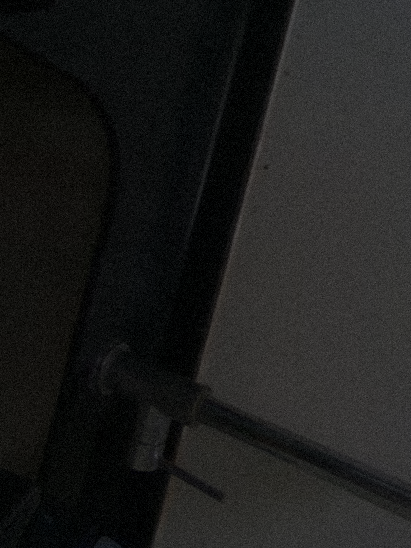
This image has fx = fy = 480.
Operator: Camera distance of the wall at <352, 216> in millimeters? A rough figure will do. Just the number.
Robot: 446
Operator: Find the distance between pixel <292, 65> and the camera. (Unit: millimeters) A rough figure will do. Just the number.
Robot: 470
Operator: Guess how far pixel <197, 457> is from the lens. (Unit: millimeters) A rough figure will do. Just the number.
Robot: 500
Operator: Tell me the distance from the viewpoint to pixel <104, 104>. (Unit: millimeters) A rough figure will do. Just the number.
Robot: 335
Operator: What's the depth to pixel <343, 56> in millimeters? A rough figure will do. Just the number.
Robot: 451
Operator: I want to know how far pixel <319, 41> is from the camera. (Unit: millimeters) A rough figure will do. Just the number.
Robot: 460
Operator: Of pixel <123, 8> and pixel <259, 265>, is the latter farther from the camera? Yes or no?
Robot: yes
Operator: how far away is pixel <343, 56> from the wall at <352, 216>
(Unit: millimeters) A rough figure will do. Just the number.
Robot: 157
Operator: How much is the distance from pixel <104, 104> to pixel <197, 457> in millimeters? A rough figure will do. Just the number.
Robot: 358
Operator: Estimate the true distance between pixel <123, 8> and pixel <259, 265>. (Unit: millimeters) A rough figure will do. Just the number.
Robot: 264
